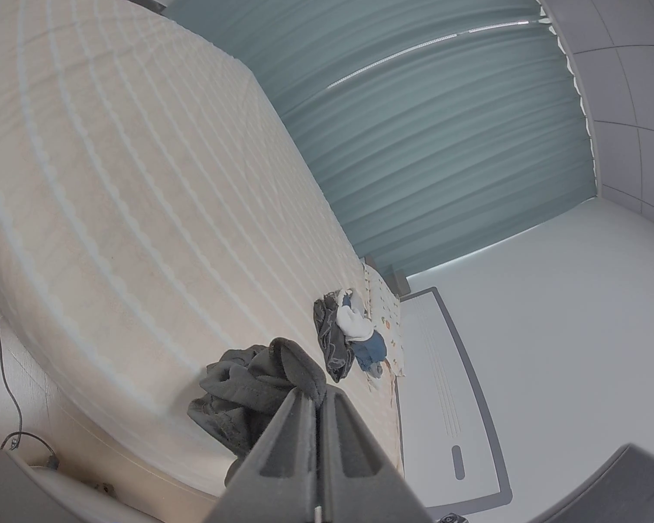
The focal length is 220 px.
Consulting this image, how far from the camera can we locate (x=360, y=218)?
6.059 feet

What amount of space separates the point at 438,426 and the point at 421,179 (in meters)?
1.630

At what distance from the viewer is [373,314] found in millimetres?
1160

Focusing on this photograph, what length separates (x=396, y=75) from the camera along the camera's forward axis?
4.277ft

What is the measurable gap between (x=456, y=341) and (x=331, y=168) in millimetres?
1487

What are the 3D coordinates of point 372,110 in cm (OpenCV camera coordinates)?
(33.7, -109.6, 144.5)

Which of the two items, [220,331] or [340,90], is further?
[340,90]

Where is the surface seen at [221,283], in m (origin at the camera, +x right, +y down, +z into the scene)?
(-0.187, 0.038, 0.375)

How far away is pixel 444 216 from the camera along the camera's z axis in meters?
1.744

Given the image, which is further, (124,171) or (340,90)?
(340,90)

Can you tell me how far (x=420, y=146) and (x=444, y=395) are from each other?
64.28 inches

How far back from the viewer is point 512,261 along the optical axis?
147.5cm

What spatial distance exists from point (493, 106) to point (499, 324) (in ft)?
5.150

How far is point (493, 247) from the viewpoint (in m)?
1.728

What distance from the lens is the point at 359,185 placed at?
5.653 ft

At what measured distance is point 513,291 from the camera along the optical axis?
4.115 feet

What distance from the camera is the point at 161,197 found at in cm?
31.0

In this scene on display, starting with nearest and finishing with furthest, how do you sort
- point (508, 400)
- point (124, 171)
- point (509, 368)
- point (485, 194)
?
1. point (124, 171)
2. point (508, 400)
3. point (509, 368)
4. point (485, 194)

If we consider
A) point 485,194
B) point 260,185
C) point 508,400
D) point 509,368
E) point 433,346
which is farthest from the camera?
point 485,194

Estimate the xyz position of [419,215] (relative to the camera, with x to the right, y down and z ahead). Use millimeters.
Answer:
(762, -380, 1774)

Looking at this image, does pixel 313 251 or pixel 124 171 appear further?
pixel 313 251

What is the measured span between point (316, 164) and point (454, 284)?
142.1 cm

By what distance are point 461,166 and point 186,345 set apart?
197.2 cm
